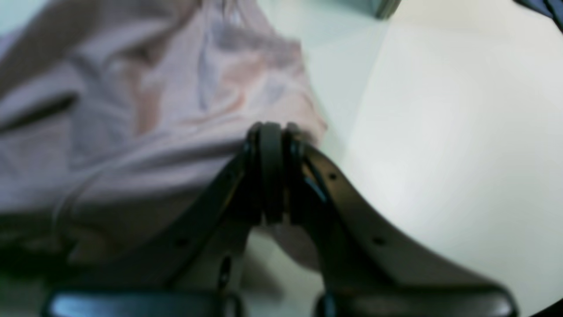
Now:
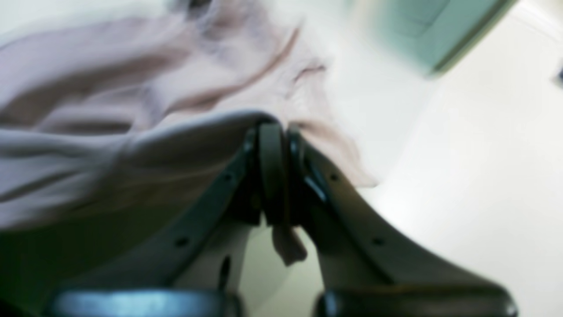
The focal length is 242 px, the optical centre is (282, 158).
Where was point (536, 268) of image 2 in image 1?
[523, 205]
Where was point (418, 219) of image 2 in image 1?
[385, 179]
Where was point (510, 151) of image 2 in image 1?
[472, 88]
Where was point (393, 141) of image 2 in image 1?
[343, 100]
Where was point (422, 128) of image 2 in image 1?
[373, 80]
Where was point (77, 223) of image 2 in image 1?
out of view
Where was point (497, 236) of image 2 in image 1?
[475, 180]
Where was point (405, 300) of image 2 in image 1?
on the gripper
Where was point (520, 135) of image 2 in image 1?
[479, 69]
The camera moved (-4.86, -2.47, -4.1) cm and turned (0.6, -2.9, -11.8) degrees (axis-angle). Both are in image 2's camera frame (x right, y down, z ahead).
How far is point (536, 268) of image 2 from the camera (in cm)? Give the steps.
Match in image 1: (523, 205)
Lens distortion: too large to triangulate
Depth by eye ~ 27.9 cm
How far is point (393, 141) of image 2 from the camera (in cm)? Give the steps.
Match in image 1: (343, 100)
Lens distortion: small
Corrected for the turn = (343, 100) rotated by (-0.6, 2.9, 11.8) degrees = (367, 117)
Disparity in x = 367 - 393 = -26 px
Pixels from centre = 367 - 282 = 85 px
Depth = (focal length * move right - pixels from centre * move ahead) / disparity = (242 * (-4.86) - 85 * (-4.1)) / (-26) = (-1176.12 - (-348.5)) / (-26) = -827.62 / (-26) = 31.8 cm
